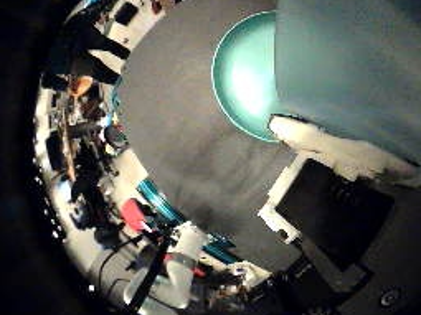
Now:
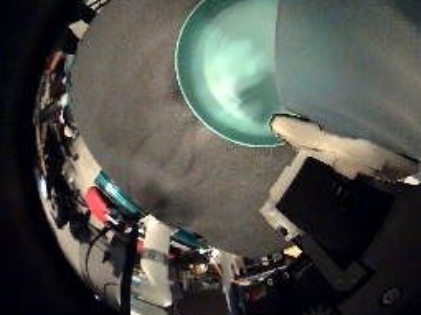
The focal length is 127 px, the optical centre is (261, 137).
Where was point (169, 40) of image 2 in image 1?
[205, 69]
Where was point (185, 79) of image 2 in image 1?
[221, 94]
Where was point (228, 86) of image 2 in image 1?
[253, 97]
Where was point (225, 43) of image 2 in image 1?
[247, 66]
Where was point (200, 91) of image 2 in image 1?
[232, 102]
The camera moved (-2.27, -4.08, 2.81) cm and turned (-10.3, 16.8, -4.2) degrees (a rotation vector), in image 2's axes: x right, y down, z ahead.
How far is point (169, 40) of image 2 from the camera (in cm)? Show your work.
In image 1: (205, 69)
Lens distortion: too large to triangulate
Depth by eye ~ 12.8 cm
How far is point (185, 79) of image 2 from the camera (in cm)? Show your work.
In image 1: (221, 94)
Lens distortion: too large to triangulate
Depth by eye ~ 11.9 cm
